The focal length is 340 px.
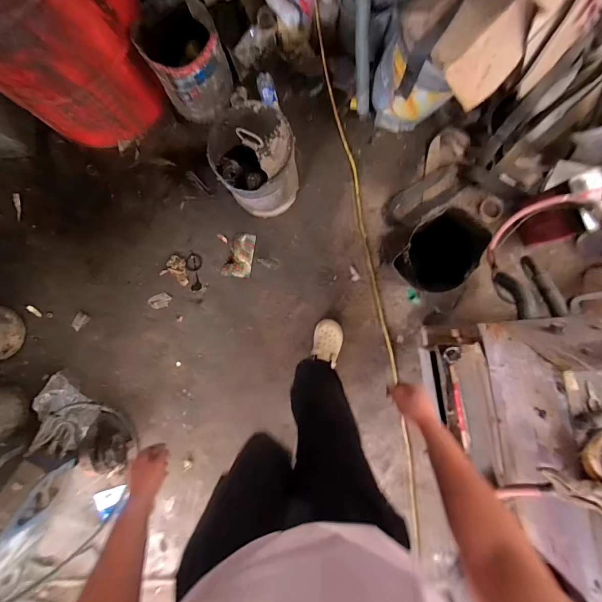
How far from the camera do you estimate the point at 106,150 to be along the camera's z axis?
50.93 inches

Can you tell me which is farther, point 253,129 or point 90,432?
point 90,432

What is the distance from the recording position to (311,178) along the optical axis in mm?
1302

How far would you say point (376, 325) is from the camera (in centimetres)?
131.0

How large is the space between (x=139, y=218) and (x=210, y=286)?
38.1 centimetres

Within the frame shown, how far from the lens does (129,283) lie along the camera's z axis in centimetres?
129.5

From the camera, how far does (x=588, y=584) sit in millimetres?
586

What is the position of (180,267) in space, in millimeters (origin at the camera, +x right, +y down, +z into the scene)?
(-468, -130, 1291)

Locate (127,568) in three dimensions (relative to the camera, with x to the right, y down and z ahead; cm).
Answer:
(-21.7, 33.4, 42.2)

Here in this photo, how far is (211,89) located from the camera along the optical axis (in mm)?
1111

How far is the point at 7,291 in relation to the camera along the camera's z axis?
1274mm

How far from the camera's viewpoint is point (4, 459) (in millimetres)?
1110

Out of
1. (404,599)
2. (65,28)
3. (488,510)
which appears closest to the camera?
(404,599)

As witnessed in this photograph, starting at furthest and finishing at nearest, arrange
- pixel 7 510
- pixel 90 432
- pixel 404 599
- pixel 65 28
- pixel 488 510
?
pixel 90 432, pixel 7 510, pixel 65 28, pixel 488 510, pixel 404 599

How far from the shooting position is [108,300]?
1.309m

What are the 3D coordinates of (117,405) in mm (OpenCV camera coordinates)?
(-699, 396, 1269)

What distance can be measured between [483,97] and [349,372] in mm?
991

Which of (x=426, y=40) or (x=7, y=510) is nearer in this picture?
(x=426, y=40)

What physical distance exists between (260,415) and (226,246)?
66.6 cm

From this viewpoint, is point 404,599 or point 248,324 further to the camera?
point 248,324

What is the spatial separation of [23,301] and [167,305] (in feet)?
1.862

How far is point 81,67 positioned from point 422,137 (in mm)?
1138

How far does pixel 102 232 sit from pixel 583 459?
1523 millimetres
